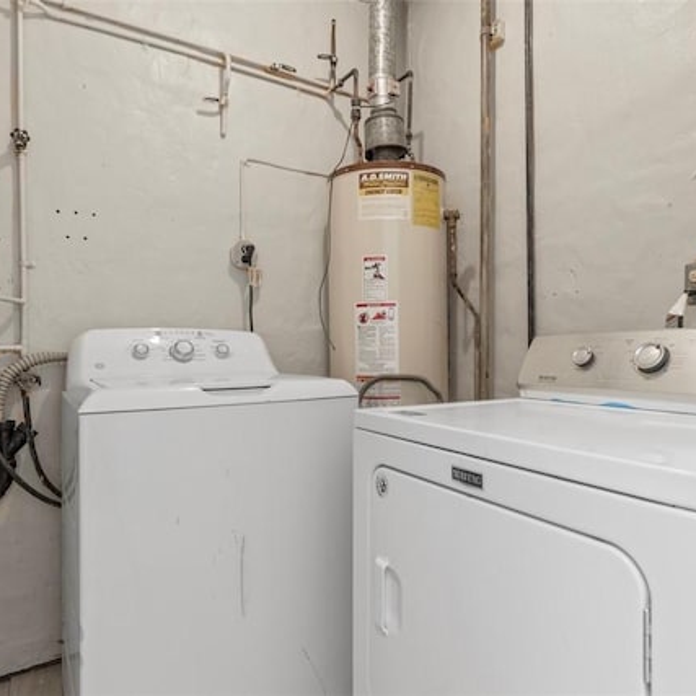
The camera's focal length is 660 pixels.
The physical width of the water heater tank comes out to 0.40 m.
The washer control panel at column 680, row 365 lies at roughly 1.52 m from the camera.
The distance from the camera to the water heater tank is 2.23 m.
